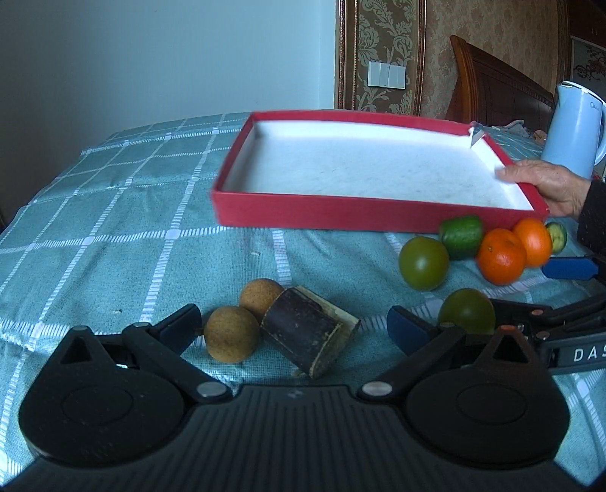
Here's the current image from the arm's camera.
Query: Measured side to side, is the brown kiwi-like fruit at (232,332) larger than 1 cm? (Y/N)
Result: Y.
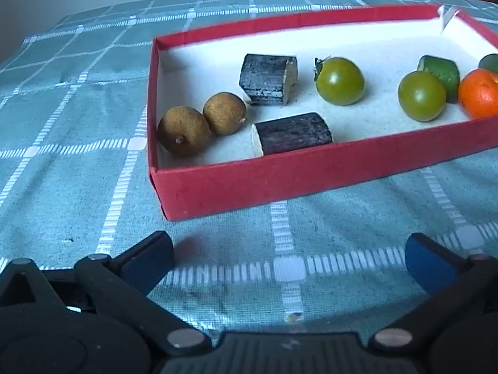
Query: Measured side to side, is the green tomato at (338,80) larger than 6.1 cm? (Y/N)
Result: N.
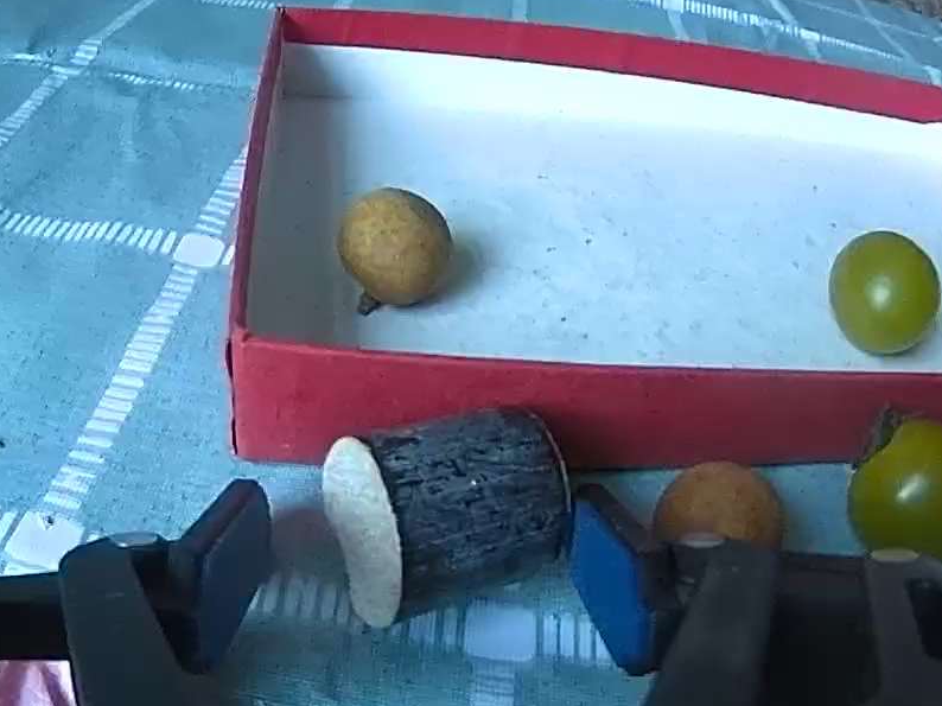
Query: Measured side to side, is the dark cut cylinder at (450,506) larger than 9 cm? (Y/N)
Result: N.
